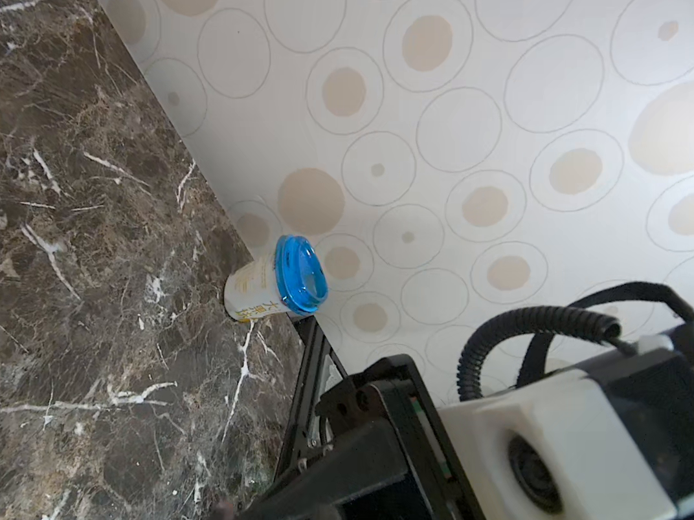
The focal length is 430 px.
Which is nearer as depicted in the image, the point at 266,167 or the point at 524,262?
the point at 266,167

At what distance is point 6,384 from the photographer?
0.257 metres

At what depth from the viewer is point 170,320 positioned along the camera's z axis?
0.430m

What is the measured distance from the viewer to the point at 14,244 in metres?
0.295

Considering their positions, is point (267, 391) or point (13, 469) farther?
point (267, 391)

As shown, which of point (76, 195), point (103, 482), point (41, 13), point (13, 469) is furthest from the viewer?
point (41, 13)

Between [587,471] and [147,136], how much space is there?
0.521 metres

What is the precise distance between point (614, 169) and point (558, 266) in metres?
0.141

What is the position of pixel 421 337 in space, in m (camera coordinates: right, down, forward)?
(0.122, 0.128, 0.790)

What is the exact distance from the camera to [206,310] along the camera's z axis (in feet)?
1.625

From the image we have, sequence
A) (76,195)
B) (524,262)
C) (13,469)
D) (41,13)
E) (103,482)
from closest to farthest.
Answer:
(13,469), (103,482), (76,195), (41,13), (524,262)

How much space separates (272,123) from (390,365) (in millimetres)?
511

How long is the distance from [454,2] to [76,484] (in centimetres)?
60.1

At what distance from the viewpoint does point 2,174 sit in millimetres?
304

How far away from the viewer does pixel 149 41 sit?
58.2 centimetres

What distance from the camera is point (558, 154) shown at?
2.062ft

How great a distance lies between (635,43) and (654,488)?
591 millimetres

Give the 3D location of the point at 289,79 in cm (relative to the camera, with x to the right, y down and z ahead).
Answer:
(-8.4, -22.9, 60.0)

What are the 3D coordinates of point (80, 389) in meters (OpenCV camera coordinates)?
(-0.211, 0.096, 0.308)

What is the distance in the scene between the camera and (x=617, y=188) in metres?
0.645

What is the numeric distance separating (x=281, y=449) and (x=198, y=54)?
0.513 m

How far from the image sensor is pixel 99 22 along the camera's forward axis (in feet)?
1.573

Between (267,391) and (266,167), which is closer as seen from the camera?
(267,391)
